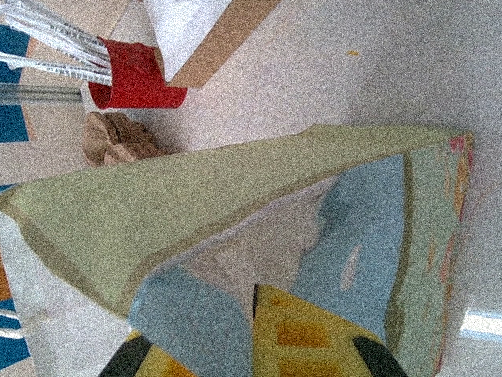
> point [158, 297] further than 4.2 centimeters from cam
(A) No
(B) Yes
B
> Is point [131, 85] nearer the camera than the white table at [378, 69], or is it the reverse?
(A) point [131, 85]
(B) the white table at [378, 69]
B
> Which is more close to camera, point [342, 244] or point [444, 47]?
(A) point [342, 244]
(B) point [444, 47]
A
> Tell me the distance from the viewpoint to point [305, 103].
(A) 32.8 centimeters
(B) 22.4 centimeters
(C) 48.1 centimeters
A
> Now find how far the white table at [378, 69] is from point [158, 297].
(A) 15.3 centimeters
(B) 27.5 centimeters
B
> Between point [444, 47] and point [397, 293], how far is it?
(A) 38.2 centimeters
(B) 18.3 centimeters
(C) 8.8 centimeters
B
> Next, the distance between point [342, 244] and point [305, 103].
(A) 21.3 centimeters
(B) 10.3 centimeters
A
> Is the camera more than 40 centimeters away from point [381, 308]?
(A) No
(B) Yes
A
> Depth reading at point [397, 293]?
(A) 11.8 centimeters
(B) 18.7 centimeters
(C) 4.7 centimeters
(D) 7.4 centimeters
B
